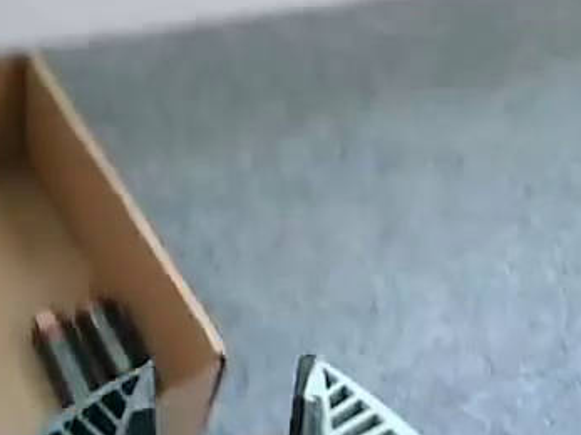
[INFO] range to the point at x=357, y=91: 19 in.
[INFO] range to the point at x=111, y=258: 13 in.
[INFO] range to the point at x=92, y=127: 16 in.
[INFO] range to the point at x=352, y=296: 15 in.
